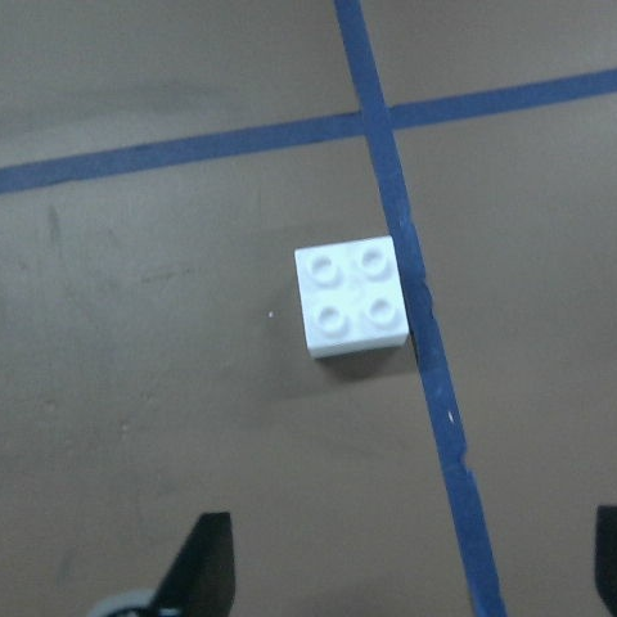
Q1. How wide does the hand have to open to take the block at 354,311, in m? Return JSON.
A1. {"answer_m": 0.032}

